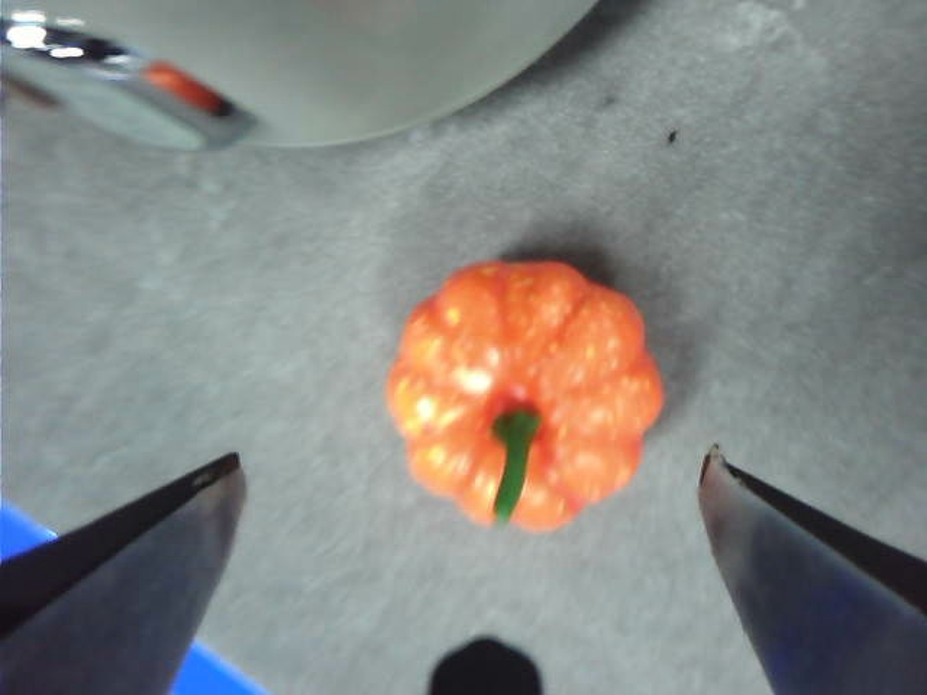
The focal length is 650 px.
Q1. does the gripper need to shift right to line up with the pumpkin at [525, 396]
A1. Yes.

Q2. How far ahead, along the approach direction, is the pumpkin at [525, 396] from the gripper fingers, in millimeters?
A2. 49

